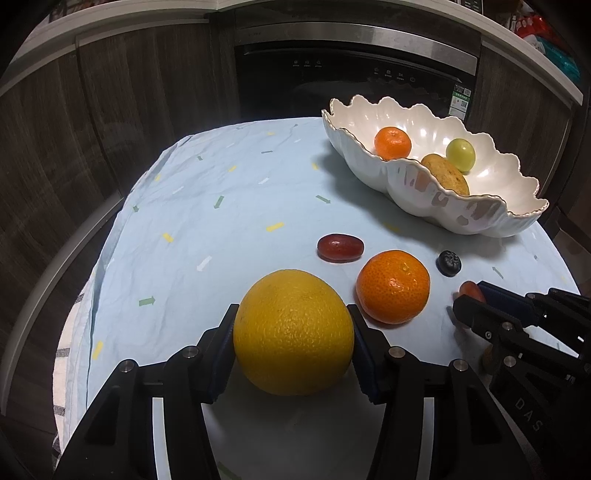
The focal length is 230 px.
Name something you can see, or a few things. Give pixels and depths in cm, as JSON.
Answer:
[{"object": "orange", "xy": [393, 286], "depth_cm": 11.1}, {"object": "bench", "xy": [221, 229], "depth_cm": 18.0}, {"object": "yellow citrus", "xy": [293, 332], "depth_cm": 7.6}]

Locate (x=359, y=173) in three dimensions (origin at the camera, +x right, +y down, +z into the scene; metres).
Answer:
(0.058, -0.067, 0.182)

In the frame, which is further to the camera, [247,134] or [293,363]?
[247,134]

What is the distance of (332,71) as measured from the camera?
39.4 cm

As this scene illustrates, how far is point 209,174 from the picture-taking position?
237 millimetres

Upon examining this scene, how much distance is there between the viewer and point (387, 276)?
0.114m

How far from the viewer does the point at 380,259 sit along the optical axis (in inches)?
4.86

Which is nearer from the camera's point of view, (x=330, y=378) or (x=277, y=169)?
(x=330, y=378)

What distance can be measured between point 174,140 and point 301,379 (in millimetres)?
544

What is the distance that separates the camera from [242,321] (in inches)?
3.41

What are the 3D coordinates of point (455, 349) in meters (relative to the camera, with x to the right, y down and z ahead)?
(0.106, 0.064, 0.109)

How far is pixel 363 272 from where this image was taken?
0.413 feet

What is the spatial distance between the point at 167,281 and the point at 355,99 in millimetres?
318

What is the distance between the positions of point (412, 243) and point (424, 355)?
9.4cm

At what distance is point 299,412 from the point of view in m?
0.094

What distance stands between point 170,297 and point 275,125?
0.322 meters

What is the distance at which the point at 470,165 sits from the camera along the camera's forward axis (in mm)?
228

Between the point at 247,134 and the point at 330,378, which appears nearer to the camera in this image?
the point at 330,378
